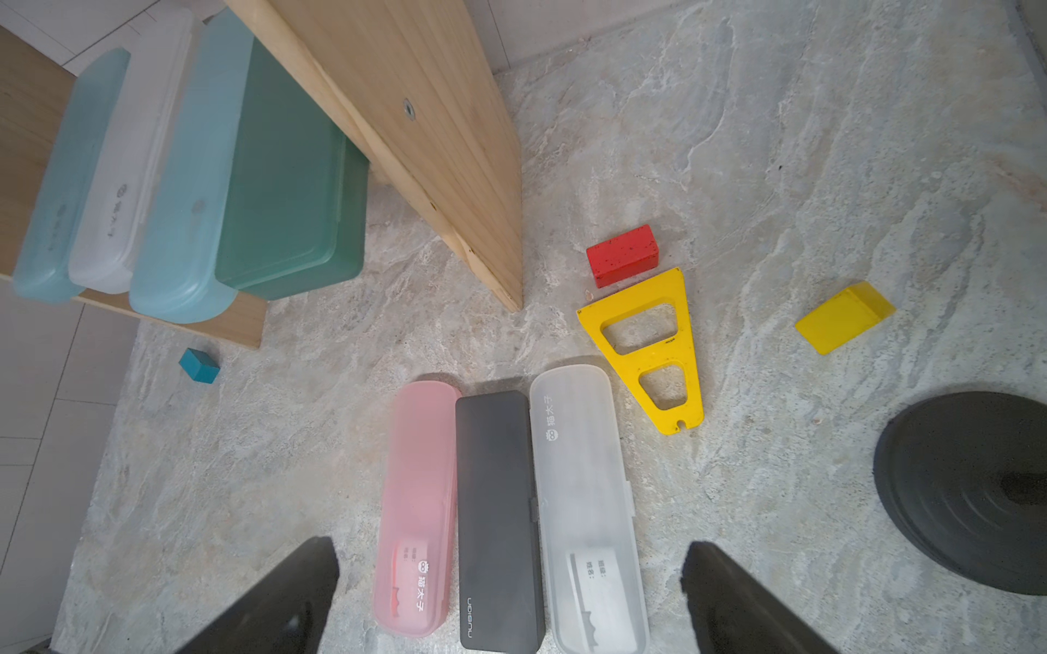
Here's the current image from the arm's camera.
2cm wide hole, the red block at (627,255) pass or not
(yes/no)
No.

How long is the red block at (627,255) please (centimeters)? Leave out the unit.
5.9

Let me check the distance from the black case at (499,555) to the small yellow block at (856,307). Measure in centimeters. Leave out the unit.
32.4

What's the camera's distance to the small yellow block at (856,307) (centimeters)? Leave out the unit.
26.2

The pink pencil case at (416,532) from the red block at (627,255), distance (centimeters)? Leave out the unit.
31.4

